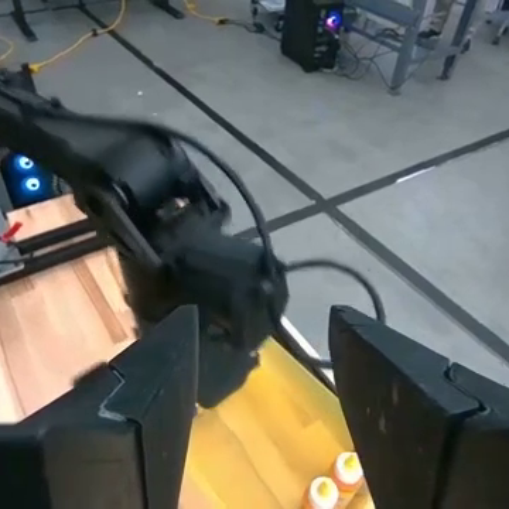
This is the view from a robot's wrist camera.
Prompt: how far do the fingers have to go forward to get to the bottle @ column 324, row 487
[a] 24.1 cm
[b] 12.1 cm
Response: [a] 24.1 cm

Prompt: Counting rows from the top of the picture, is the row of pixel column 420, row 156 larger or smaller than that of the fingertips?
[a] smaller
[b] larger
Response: [a] smaller

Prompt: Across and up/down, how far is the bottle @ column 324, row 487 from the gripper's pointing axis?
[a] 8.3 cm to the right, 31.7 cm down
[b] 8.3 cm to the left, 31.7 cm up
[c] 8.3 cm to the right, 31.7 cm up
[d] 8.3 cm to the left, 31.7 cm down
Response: [a] 8.3 cm to the right, 31.7 cm down

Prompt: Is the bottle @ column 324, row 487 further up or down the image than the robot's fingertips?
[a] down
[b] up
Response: [a] down

